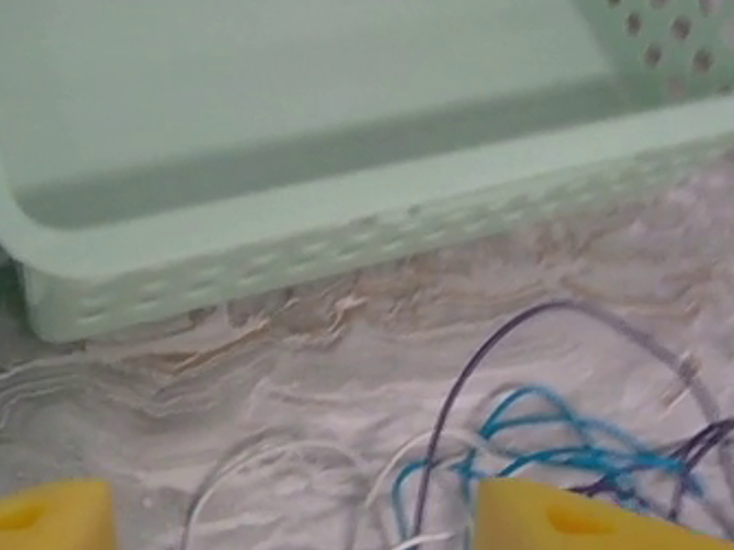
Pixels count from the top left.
**Measure the straight-line distance from the surface at (106, 382) to the surface at (684, 147). Reply in plain English.**
The real-world distance between the surface at (106, 382) and the surface at (684, 147) is approximately 166 mm.

**For my depth test, please say which of the surface at (684, 147) and the surface at (443, 193) is the farther object. Reply in plain English.**
Between the surface at (684, 147) and the surface at (443, 193), the more distant from the lens is the surface at (684, 147).

**Find the distance between the surface at (443, 193) and the surface at (377, 526). Reply in plain English.**
The distance from the surface at (443, 193) to the surface at (377, 526) is 102 mm.

**Does the surface at (106, 382) fall at a range of less than 500 mm from the camera? True or false?**
True

